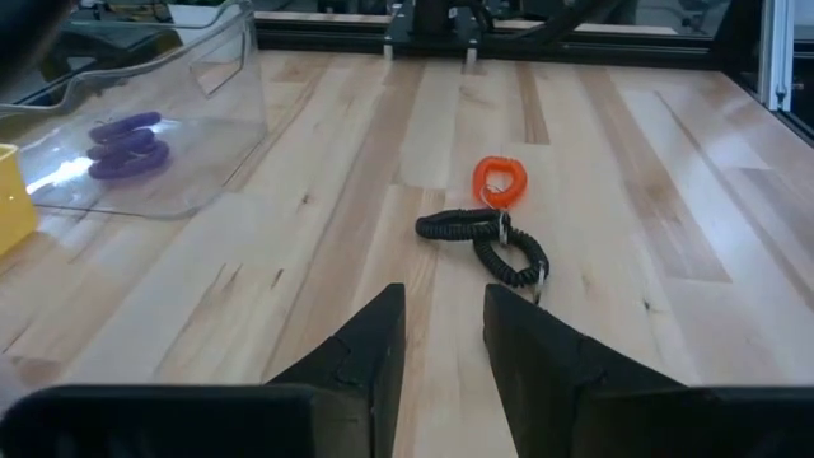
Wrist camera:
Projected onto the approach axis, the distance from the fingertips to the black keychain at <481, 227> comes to 0.156 m.
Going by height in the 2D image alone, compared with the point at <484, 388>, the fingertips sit higher.
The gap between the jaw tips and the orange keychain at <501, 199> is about 0.210 m.
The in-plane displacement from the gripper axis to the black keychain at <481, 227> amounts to 0.036 m right and 0.032 m down.
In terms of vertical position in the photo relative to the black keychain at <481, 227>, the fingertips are further down.
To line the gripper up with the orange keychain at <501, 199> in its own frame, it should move 0.058 m right and 0.026 m down.
